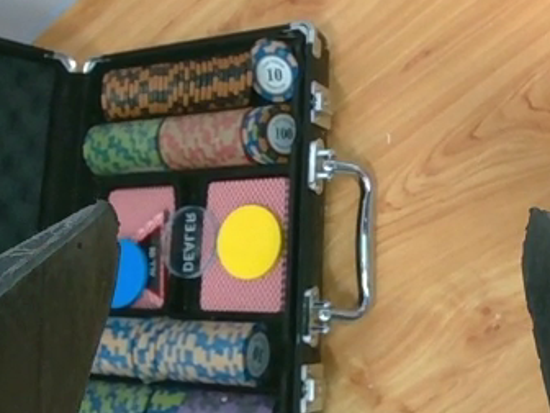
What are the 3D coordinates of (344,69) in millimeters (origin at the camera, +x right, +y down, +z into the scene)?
(50, -98, 498)

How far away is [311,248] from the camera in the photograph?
1.499 feet

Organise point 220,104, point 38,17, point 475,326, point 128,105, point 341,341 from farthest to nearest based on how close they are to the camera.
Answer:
1. point 38,17
2. point 128,105
3. point 220,104
4. point 341,341
5. point 475,326

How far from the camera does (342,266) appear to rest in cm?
47.5

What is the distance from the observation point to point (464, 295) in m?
0.434

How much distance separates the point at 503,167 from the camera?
17.02 inches

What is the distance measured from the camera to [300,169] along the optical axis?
459 millimetres

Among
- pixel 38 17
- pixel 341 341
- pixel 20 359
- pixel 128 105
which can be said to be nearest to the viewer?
pixel 20 359

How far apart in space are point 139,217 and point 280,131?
5.39 inches

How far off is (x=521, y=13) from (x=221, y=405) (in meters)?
0.313

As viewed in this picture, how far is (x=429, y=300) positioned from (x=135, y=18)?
348mm

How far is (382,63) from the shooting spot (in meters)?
0.485

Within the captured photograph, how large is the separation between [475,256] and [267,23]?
238 mm

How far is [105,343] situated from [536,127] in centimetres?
31.9

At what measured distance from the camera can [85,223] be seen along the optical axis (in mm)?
135

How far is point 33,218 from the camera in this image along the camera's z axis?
55.8 centimetres

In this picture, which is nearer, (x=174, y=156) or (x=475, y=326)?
(x=475, y=326)

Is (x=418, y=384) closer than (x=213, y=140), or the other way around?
(x=418, y=384)

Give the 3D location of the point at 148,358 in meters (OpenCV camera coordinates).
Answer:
(-0.083, 0.099, 0.483)

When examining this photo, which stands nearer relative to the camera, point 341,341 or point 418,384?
point 418,384

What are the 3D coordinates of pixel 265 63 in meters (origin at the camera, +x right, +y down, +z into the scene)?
(-0.006, -0.101, 0.491)

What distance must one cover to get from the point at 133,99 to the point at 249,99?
0.096 meters

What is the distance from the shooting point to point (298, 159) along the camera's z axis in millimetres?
460
